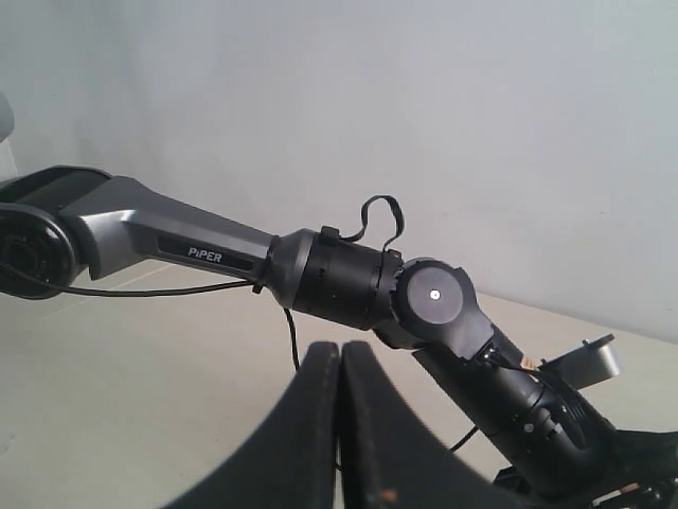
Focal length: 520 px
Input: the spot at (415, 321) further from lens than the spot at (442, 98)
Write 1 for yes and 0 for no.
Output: 0
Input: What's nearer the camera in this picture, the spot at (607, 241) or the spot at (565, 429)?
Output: The spot at (565, 429).
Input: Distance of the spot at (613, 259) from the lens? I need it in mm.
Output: 696 mm.
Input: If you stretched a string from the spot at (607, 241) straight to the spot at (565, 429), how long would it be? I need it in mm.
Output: 427 mm.
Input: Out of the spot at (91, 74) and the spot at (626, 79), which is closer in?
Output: The spot at (626, 79).
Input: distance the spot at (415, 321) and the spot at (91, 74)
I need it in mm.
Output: 1135 mm.
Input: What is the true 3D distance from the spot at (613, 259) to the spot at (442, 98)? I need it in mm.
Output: 316 mm.
